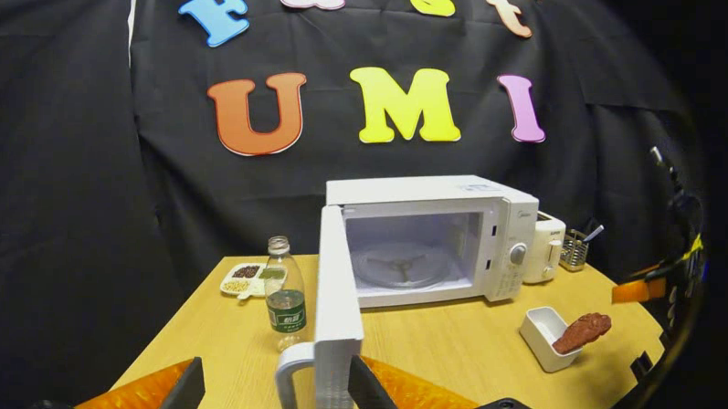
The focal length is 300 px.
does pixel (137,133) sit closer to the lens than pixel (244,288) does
no
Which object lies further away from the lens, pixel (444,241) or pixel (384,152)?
pixel (384,152)
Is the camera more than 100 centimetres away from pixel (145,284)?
no
